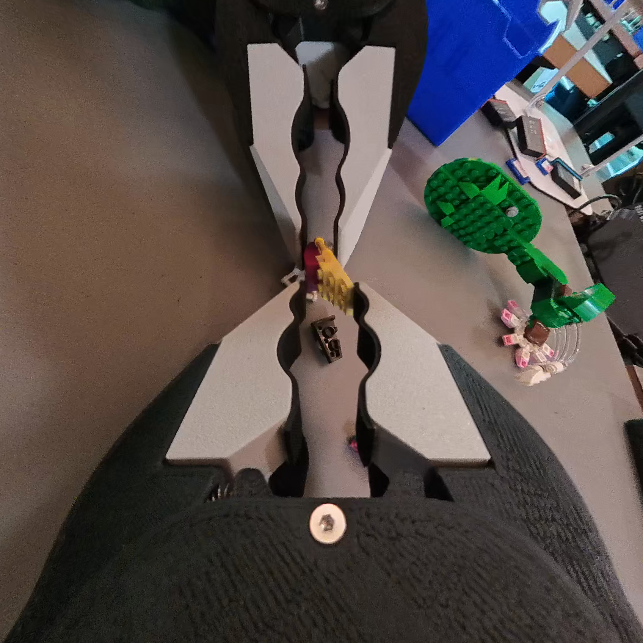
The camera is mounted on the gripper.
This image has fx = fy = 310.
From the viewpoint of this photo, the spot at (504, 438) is 3 inches away.
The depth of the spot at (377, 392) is 3 inches.
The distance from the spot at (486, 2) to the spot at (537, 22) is 8 inches.
